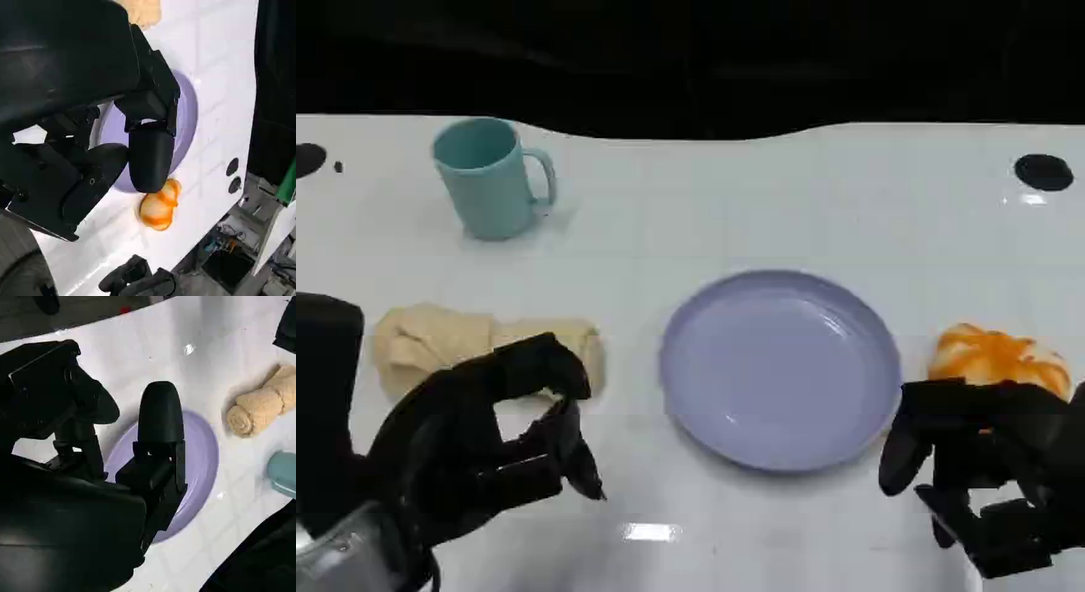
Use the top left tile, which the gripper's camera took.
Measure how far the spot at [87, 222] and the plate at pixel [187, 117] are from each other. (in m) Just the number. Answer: 0.241
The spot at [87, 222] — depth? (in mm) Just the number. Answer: 379
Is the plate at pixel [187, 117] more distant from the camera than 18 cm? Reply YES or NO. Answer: YES
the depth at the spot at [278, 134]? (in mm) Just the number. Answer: 877
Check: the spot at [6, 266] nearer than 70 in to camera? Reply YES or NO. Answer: YES
